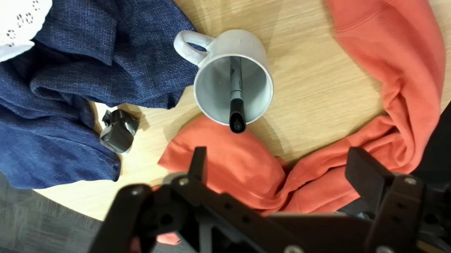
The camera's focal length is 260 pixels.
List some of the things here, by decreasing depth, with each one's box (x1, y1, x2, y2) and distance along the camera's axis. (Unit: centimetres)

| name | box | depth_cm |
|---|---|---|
| black plastic object | [100, 109, 140, 153] | 43.5 |
| dark blue cloth | [0, 0, 197, 189] | 36.3 |
| white mug | [174, 30, 274, 125] | 33.7 |
| orange sweatshirt | [159, 0, 445, 214] | 31.8 |
| black marker | [229, 57, 246, 134] | 29.7 |
| black plastic object | [229, 99, 246, 134] | 29.7 |
| white paper doily | [0, 0, 52, 62] | 26.6 |

